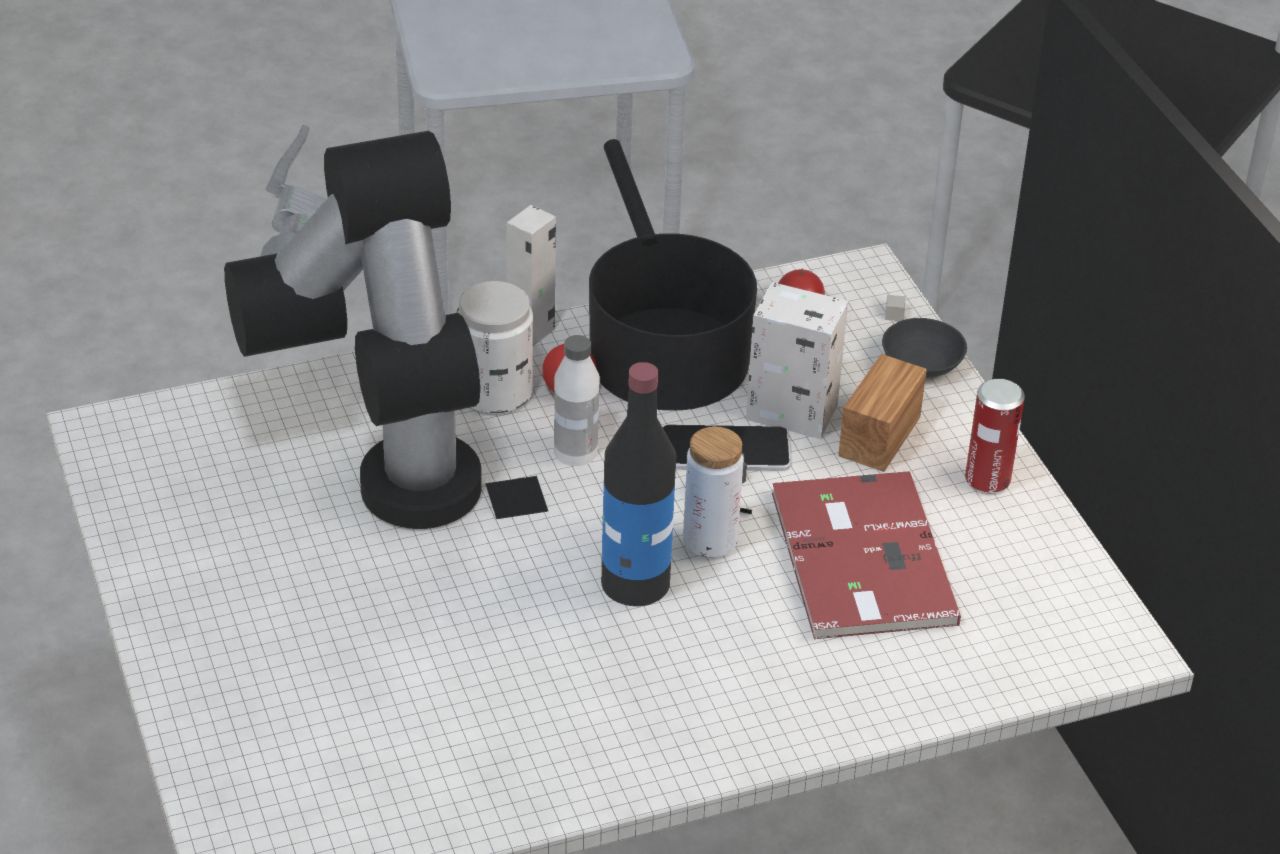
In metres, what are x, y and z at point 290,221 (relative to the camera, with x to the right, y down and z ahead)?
(-0.395, -0.232, 2.980)

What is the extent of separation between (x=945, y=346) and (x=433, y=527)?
690 millimetres

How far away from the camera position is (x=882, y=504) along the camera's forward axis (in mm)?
2990

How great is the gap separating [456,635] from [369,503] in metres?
0.219

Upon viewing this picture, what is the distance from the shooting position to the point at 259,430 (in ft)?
10.104

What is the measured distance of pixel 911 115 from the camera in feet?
15.804

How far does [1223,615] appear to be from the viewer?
10.308 ft

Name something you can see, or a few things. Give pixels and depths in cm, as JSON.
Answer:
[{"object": "jar", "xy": [500, 343], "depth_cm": 303.8}, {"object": "block", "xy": [895, 308], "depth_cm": 325.6}]

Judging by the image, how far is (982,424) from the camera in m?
2.970

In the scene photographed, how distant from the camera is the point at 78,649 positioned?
3.738m

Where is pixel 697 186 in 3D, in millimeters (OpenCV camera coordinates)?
(101, -422, 4630)

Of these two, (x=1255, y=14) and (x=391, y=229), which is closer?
(x=391, y=229)

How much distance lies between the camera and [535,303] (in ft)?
10.406

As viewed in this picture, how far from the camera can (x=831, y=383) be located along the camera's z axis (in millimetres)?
3069

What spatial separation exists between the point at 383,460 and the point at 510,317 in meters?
0.220

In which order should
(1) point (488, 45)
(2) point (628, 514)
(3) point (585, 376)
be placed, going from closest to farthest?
1. (2) point (628, 514)
2. (3) point (585, 376)
3. (1) point (488, 45)

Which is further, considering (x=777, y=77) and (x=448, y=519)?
(x=777, y=77)

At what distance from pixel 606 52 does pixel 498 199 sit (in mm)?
549
